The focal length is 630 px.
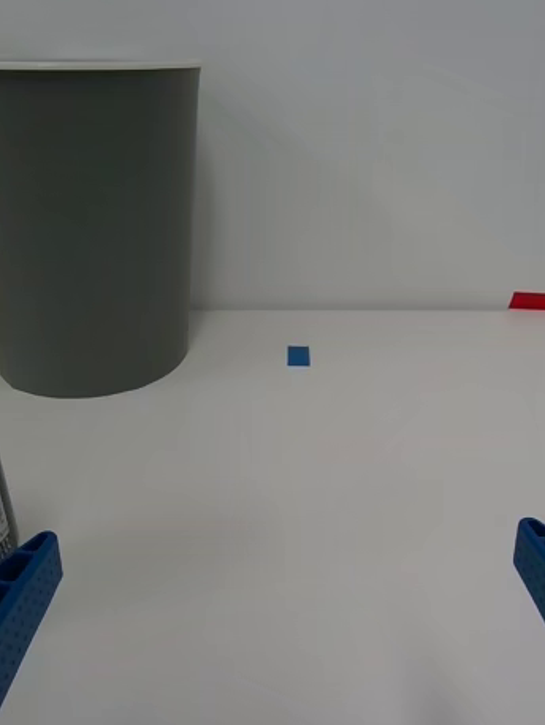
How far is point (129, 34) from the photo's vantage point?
511 mm

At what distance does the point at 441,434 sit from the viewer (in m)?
0.435

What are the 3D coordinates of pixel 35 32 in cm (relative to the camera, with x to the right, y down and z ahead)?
(-19.3, -27.0, 50.9)

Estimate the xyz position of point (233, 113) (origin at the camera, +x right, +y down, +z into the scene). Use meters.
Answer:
(-0.034, -0.218, 0.544)

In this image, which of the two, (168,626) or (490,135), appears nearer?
(168,626)

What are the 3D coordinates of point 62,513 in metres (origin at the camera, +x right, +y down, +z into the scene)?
(-0.120, 0.087, 0.357)

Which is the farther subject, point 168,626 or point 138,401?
point 138,401

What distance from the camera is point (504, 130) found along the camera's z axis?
555 millimetres

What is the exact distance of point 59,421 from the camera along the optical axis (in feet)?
1.460

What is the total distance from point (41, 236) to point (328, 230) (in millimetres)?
283

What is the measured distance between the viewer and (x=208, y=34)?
1.681ft

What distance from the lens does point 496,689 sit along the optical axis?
0.258 meters

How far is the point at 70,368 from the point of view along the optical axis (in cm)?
46.2

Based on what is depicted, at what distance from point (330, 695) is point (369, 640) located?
34 millimetres

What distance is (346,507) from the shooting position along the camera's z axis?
365mm

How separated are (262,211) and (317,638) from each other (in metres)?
0.407

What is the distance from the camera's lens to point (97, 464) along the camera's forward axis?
40.0 centimetres

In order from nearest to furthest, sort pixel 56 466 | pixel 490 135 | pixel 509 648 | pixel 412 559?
1. pixel 509 648
2. pixel 412 559
3. pixel 56 466
4. pixel 490 135

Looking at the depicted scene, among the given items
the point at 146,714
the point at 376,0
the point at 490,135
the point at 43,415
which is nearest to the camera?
the point at 146,714

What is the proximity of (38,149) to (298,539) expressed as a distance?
0.898ft

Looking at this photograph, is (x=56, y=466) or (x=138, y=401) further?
(x=138, y=401)

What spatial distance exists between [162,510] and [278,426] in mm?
114

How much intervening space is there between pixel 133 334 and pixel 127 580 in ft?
0.672
